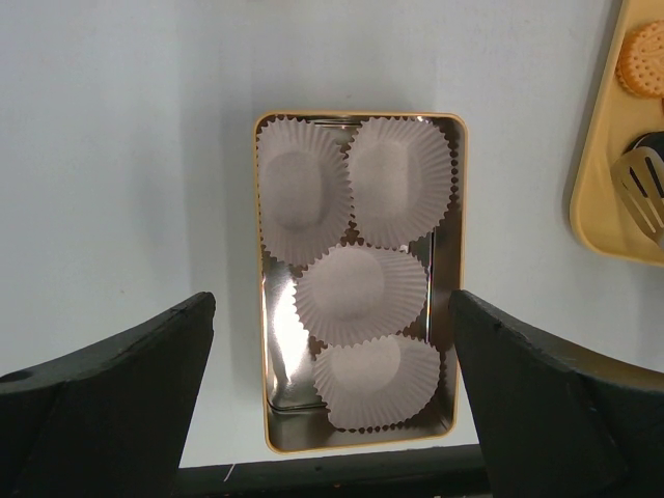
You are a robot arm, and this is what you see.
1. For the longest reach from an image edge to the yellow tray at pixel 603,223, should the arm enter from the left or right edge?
left
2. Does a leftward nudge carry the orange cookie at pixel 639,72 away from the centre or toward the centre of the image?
toward the centre
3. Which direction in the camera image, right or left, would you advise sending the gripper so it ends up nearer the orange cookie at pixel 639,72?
right
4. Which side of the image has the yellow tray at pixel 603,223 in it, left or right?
right
